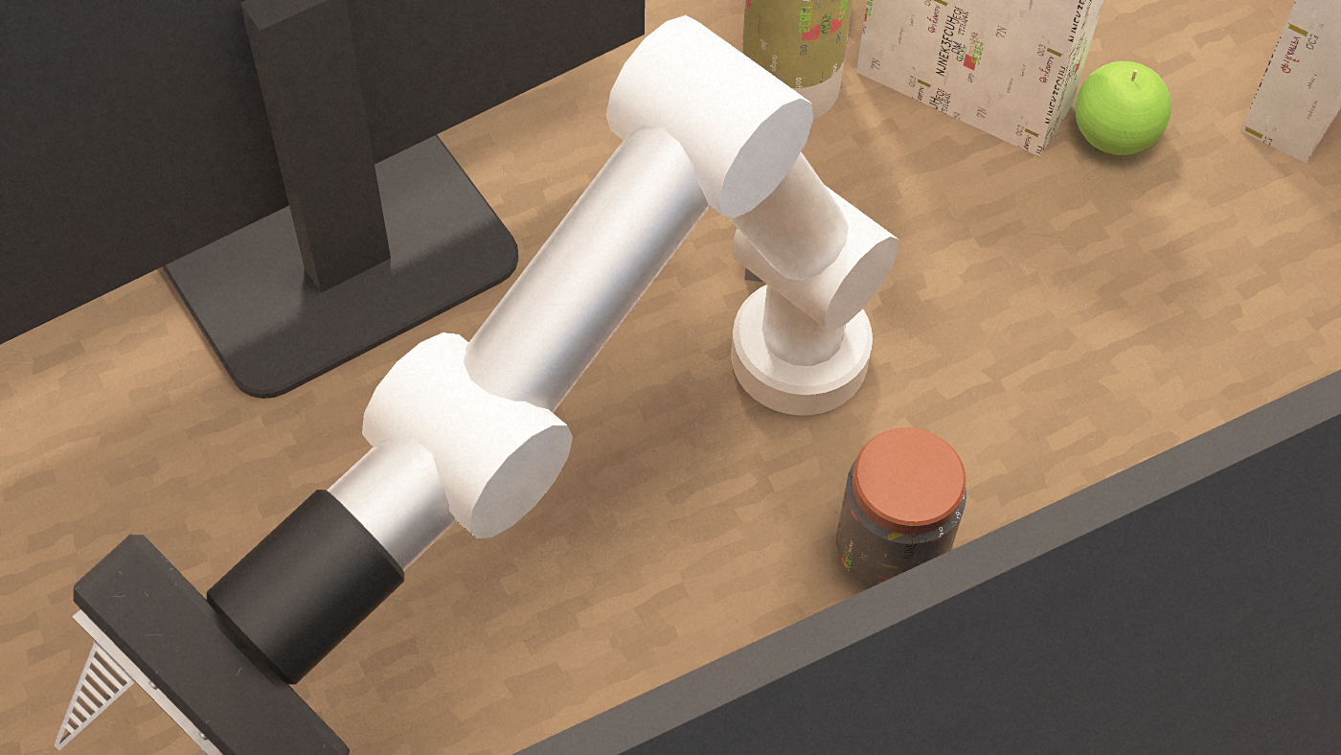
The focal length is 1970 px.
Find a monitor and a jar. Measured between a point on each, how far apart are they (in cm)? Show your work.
Monitor: at (256, 136), depth ≈ 124.3 cm
Jar: at (899, 504), depth ≈ 118.8 cm
Gap in the image plane ≈ 46.1 cm
Depth gap = 124.3 - 118.8 = 5.5 cm
Distance = √(gap in the image plane² + depth gap²) = √(46.1² + 5.5²) = 46.4 cm
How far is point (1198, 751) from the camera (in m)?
1.41
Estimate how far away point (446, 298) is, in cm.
136.3
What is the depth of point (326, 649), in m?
0.95
